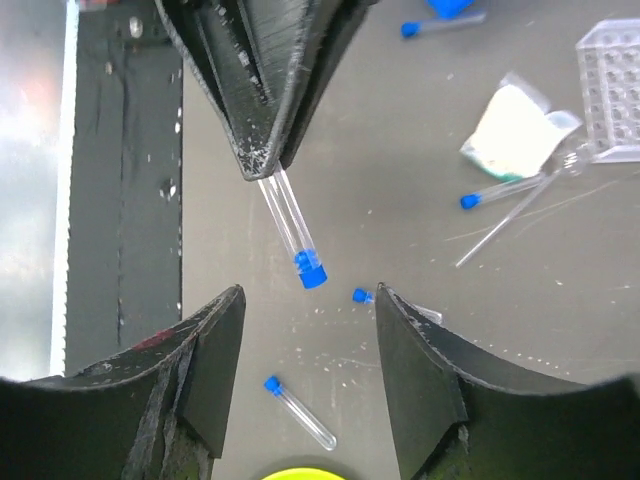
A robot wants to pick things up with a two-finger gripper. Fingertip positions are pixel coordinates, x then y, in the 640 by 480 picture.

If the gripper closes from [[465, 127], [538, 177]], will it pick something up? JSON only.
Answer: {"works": true}

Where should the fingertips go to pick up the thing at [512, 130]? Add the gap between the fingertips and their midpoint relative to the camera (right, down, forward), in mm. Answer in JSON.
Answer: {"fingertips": [[478, 110], [556, 152]], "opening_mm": 89, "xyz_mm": [200, -114, 395]}

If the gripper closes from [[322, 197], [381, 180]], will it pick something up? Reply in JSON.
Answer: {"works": false, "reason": "misses"}

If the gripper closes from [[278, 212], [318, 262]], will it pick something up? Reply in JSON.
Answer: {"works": false, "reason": "too_narrow"}

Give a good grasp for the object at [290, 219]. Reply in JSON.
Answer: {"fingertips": [[268, 249], [328, 224]]}

